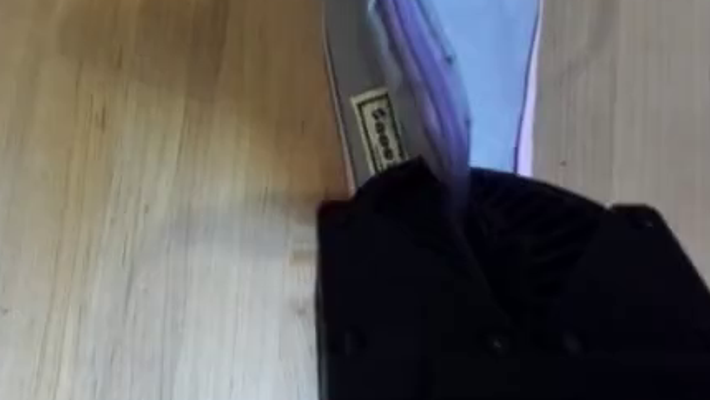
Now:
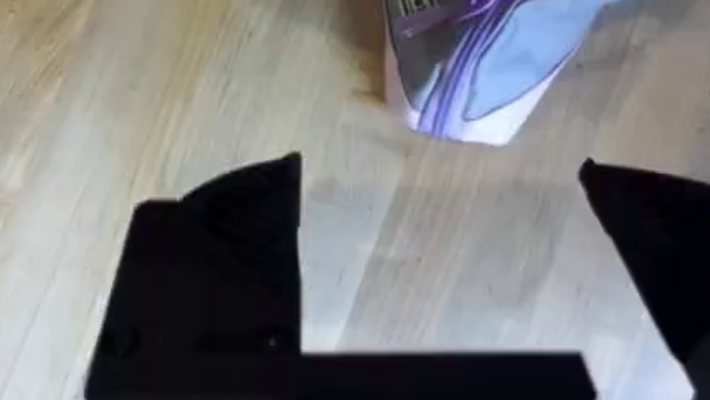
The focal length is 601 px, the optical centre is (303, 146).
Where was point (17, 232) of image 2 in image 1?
out of view
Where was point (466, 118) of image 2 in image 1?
moved
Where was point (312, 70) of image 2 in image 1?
[237, 237]
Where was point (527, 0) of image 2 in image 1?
moved
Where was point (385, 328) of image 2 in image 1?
out of view
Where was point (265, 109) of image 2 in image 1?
[187, 304]
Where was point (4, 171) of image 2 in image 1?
out of view
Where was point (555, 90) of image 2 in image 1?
hidden
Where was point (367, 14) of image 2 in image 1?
[289, 151]
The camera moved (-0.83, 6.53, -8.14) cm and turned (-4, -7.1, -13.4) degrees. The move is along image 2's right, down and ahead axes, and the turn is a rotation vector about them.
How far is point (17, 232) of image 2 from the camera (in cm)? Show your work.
In image 1: out of view, so can't triangulate
Estimated depth ≈ 38.9 cm
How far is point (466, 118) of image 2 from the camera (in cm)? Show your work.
In image 1: it moved, so can't triangulate
Estimated depth ≈ 30.7 cm
